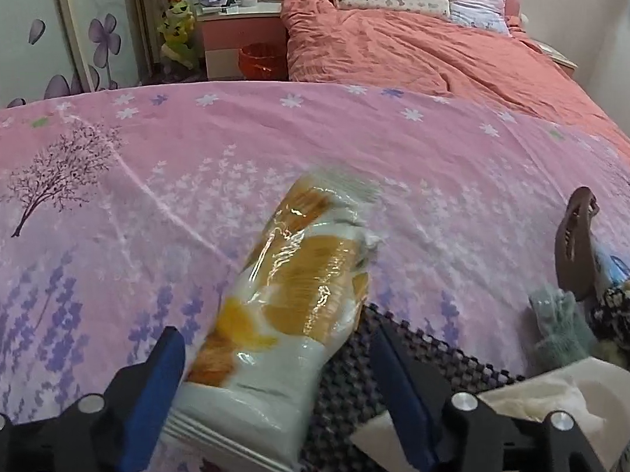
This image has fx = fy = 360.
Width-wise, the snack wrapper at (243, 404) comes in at 4.7 cm.
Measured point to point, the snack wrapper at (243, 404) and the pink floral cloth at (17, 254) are 19.2 cm apart.
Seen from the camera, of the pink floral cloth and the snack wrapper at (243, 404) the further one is the pink floral cloth.
